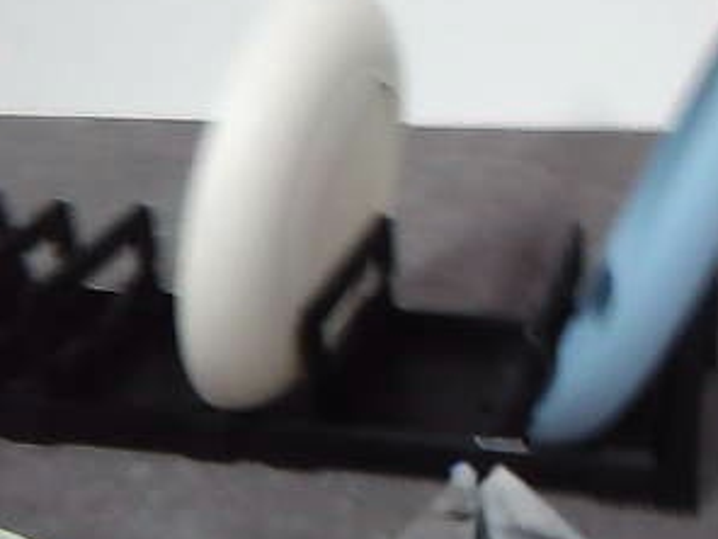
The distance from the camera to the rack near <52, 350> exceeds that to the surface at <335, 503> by 8.7 cm.
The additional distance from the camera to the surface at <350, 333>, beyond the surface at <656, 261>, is 16.3 cm.
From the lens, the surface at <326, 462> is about 48.1 cm away.
